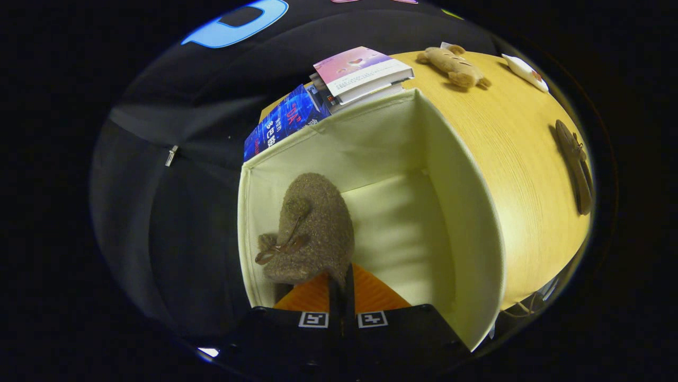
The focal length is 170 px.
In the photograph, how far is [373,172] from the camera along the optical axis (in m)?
0.238

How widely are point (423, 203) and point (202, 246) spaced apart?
80.9cm

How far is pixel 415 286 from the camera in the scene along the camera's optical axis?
205 mm

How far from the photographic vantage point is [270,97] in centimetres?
56.4

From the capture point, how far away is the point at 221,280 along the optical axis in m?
0.545

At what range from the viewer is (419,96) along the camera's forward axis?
0.109 metres

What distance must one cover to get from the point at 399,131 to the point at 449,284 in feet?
0.770

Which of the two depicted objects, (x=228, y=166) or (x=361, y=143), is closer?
(x=361, y=143)

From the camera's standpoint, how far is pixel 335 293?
0.300ft

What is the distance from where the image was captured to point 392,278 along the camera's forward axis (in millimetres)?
227

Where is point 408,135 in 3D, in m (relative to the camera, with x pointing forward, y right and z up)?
(0.162, 0.068, 0.075)

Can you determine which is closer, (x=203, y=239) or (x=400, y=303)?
(x=400, y=303)

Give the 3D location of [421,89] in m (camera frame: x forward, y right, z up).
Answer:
(0.288, 0.177, 0.280)

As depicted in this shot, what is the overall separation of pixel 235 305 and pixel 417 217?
34.69 inches

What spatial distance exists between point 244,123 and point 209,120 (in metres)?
0.187

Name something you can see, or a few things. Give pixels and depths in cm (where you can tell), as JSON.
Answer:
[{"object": "fuzzy brown shoe", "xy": [312, 228]}, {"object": "books", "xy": [360, 71], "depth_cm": 24.9}, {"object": "worktop", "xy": [519, 154]}]

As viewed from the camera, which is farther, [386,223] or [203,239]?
[203,239]

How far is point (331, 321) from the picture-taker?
0.061m
